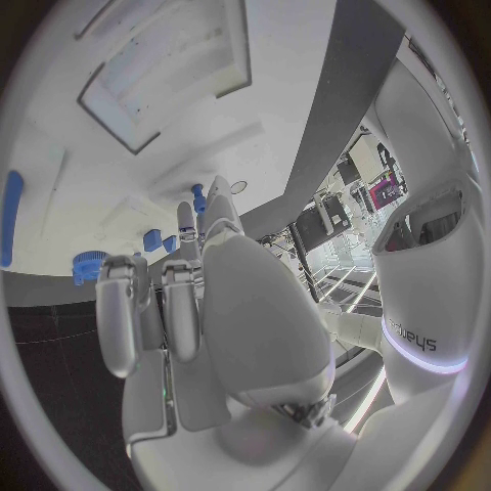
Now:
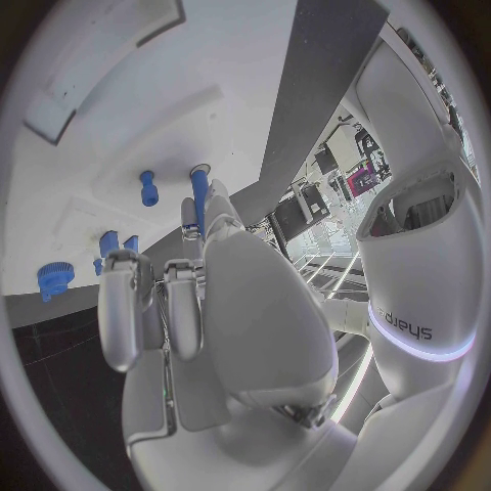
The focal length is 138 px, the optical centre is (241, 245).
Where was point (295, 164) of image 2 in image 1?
[317, 179]
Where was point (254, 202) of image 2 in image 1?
[278, 212]
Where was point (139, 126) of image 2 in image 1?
[198, 150]
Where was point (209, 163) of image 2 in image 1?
[246, 180]
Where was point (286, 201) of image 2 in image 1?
[308, 211]
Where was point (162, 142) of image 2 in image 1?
[213, 163]
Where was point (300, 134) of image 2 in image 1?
[322, 154]
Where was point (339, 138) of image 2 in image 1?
[361, 148]
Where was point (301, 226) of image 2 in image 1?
[321, 237]
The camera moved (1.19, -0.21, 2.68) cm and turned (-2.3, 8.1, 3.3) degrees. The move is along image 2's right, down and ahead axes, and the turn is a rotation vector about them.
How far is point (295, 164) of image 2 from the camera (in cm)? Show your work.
Same point in image 1: (317, 179)
Lens distortion: too large to triangulate
Estimated depth ≈ 25.1 cm
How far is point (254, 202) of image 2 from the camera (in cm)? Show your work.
Same point in image 1: (278, 212)
Lens distortion: too large to triangulate
Estimated depth ≈ 34.7 cm
